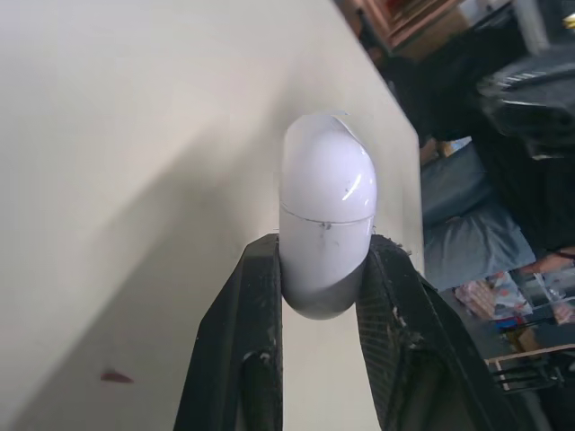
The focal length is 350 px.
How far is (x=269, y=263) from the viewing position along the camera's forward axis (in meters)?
0.07

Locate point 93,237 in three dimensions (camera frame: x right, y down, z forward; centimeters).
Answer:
(-5.3, 0.6, 9.6)

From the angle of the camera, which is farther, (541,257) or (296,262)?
(541,257)

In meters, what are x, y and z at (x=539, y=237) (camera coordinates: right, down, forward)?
(0.599, 0.051, 0.829)

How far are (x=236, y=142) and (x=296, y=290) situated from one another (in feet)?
0.35

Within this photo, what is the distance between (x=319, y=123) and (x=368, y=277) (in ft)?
0.11

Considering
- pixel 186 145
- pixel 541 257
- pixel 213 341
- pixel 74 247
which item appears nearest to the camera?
pixel 213 341

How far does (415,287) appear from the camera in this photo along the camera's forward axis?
0.220 feet

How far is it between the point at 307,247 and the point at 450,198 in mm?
947

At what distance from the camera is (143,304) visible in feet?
0.32

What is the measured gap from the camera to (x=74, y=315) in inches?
3.35

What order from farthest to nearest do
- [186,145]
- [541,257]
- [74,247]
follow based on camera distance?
[541,257] > [186,145] > [74,247]

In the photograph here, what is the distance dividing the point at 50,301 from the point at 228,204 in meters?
0.07

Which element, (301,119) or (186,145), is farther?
(186,145)

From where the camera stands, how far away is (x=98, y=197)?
10.2cm

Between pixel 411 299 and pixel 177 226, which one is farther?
pixel 177 226

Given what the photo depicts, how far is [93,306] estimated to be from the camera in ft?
0.29

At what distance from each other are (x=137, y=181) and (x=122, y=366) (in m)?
0.06

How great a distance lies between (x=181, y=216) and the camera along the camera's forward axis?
4.85 inches

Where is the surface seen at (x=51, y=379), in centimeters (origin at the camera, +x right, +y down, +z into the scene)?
(-5.3, 3.7, 7.8)

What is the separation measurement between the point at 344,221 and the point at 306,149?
0.02 meters

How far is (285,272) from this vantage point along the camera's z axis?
0.08m

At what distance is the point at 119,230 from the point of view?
4.05 inches
